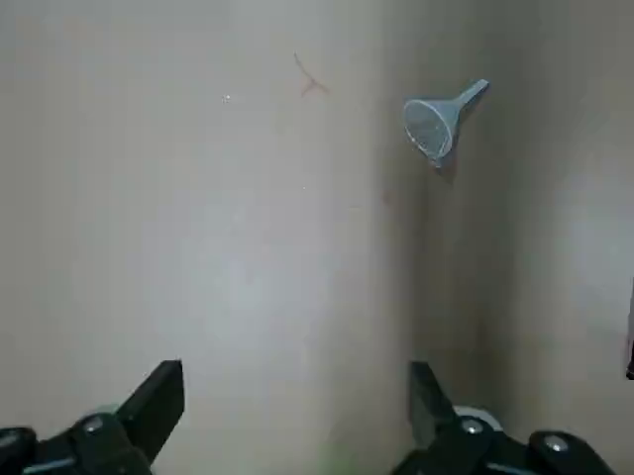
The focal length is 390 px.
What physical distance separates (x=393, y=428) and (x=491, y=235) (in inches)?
14.37

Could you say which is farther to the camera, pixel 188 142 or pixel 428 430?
pixel 188 142

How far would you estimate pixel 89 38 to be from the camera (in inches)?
21.82

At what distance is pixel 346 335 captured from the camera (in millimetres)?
627

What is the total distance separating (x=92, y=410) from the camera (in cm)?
65.9

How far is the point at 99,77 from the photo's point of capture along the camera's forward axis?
56.3 centimetres

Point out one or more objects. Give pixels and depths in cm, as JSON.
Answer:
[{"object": "funnel", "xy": [437, 119], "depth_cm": 56.5}]

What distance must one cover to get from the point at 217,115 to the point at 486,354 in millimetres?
570

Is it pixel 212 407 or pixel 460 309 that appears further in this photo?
pixel 212 407

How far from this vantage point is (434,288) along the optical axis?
61.0 cm

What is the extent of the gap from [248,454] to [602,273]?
66.1 centimetres

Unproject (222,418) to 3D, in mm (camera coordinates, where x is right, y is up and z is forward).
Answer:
(-165, -301, 657)

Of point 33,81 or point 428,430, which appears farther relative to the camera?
point 33,81

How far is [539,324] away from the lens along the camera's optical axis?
2.026ft

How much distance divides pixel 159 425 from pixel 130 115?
1.845 ft

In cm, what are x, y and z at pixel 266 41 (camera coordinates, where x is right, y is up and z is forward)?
(-7.4, 29.1, 55.0)

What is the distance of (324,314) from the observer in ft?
2.036

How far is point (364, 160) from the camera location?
577 millimetres
